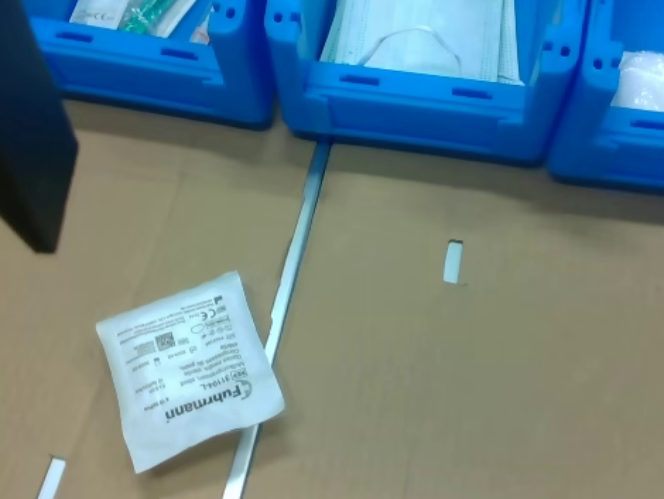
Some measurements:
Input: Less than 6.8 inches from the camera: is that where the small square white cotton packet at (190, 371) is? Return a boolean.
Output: False
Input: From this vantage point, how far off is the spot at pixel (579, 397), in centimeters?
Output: 42.8
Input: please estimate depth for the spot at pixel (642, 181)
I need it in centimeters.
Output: 47.4
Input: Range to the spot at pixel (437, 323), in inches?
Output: 17.8
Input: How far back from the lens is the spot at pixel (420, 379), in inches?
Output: 17.1
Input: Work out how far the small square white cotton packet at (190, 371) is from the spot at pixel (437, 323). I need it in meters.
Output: 0.129
